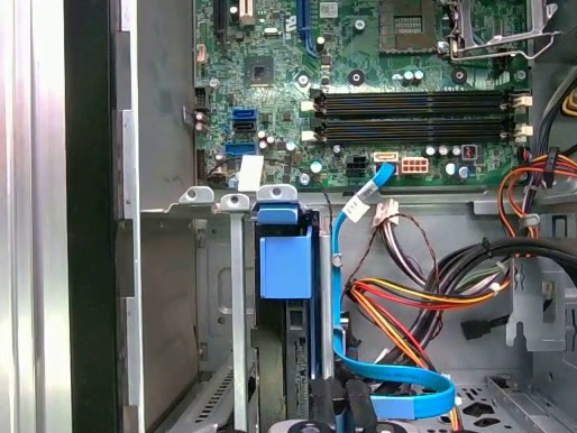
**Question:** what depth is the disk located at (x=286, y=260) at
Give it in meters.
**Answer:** 0.19 meters

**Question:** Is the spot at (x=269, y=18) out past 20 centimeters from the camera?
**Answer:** Yes

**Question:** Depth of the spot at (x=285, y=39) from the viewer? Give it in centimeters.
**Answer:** 33 centimeters

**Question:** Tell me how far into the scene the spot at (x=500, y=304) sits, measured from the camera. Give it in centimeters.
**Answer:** 32 centimeters

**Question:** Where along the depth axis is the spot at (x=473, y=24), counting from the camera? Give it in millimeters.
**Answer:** 317 millimeters

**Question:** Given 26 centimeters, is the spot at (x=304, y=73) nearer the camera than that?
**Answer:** No

